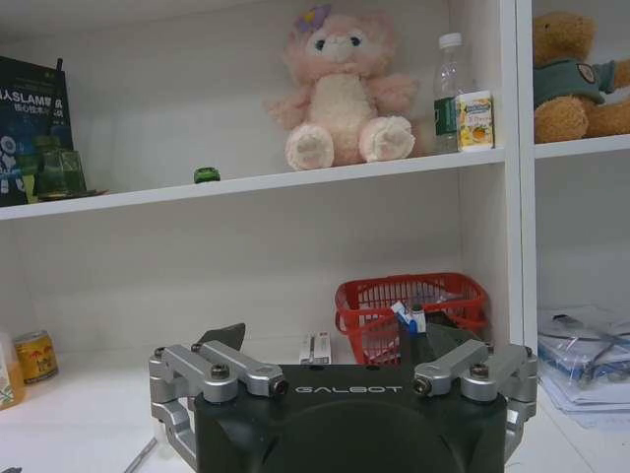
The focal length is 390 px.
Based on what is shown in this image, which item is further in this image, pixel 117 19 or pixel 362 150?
pixel 117 19

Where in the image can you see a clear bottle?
[449,96]

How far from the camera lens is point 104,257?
84.8 cm

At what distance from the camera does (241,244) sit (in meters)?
0.815

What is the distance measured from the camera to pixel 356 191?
2.538 feet

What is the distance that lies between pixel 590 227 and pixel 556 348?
0.308 meters

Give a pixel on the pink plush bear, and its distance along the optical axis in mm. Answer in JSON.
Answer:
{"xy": [343, 92], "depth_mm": 616}

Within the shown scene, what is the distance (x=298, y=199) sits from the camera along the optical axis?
2.581 feet

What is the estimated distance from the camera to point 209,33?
74.1cm

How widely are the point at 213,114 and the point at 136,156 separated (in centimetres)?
18.7

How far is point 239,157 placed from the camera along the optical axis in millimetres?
780

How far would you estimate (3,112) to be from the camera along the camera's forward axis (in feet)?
2.197

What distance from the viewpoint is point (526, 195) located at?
0.519 metres

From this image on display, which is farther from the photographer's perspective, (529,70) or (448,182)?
(448,182)

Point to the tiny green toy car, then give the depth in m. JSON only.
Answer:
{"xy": [206, 174], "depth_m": 0.596}

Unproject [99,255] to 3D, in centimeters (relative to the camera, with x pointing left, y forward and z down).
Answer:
(47.7, 84.8, 3.0)

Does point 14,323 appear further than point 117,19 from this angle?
Yes

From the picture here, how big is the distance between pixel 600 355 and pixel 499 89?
16.00 inches

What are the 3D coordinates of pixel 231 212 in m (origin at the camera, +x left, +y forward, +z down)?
(0.176, 0.804, -0.062)

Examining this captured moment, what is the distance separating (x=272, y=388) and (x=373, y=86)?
598mm

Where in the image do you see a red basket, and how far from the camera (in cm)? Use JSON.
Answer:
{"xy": [409, 313], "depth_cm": 57.8}
